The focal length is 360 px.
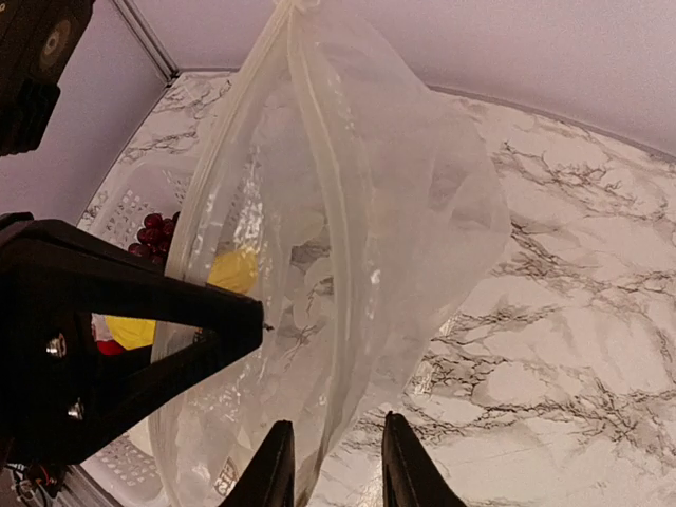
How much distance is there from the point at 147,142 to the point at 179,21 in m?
0.251

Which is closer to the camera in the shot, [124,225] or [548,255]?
[548,255]

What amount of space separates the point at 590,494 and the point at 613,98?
48.9 centimetres

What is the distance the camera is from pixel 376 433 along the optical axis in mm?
327

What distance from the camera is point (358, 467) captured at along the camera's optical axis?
1.037ft

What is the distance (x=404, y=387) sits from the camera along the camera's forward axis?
338 mm

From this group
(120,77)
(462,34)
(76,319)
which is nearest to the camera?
(76,319)

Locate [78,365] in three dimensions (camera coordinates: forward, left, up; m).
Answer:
(0.084, 0.072, -0.033)

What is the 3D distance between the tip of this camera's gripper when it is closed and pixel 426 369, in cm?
27.5

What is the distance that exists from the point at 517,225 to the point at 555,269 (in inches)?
2.67

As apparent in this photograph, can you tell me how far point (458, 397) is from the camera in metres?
0.324

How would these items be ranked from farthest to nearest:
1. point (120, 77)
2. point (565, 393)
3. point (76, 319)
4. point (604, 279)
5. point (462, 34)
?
point (120, 77), point (462, 34), point (604, 279), point (565, 393), point (76, 319)

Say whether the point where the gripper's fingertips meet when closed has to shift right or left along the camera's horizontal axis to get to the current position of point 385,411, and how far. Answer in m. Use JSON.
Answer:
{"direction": "right", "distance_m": 0.054}

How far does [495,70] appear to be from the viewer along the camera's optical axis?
0.435 m

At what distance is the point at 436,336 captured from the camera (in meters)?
0.354

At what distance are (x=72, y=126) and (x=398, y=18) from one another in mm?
608

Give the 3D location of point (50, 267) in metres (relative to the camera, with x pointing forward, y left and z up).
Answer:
(0.069, 0.066, -0.004)

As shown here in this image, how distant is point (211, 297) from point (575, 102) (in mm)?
543

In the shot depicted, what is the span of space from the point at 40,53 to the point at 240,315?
99mm

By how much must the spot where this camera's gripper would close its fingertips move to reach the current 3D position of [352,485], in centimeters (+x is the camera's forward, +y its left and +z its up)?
(21.5, -2.2, -18.0)

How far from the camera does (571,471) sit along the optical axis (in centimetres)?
26.0

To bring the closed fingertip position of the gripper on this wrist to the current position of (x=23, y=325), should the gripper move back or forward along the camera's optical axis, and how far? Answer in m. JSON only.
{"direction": "back", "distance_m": 0.028}

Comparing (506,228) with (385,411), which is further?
(506,228)

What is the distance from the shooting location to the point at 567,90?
1.312 ft

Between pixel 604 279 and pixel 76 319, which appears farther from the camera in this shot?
pixel 604 279

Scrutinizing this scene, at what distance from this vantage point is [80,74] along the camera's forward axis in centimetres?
53.2

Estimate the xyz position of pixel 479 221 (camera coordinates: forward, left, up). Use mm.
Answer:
(394, -171, 34)
